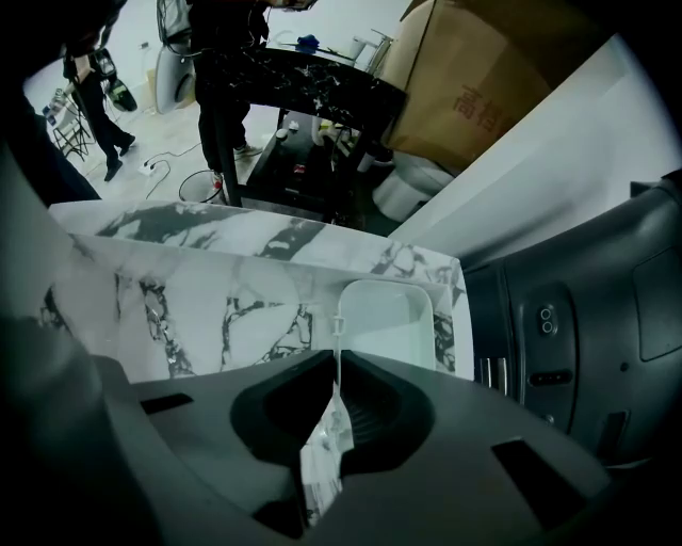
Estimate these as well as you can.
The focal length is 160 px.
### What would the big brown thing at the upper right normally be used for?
It is normally used for packing, shipping or storing goods.

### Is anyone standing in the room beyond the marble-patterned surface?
Yes, people are there.

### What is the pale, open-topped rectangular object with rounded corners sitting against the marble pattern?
Container

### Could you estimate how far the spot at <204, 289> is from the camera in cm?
19

